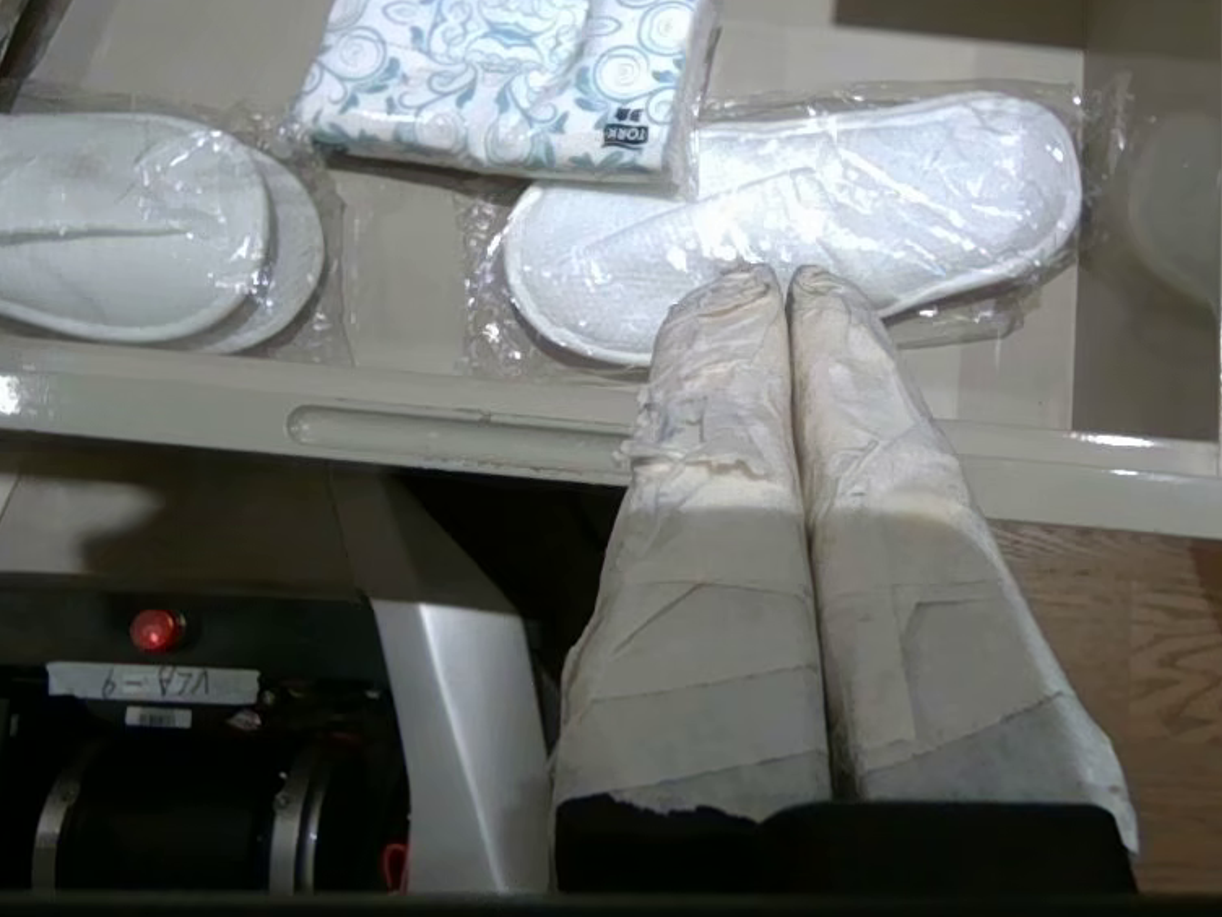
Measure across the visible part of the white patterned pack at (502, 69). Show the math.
Actual size ≈ 18.8 cm
Edge pixels: (316, 54), (702, 86)
Apparent size = sqrt((702 - 316)^2 + (86 - 54)^2) = 387 px
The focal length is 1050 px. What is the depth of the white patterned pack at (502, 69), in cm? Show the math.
Distance = focal length * actual size / apparent size = 1050 * 18.8 / 387 = 51.0 cm
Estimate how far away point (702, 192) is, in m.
0.485
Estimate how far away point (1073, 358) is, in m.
0.509
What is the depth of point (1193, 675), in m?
0.864
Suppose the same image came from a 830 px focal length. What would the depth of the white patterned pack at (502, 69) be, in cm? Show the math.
Distance = focal length * actual size / apparent size = 830 * 18.8 / 387 = 40.3 cm
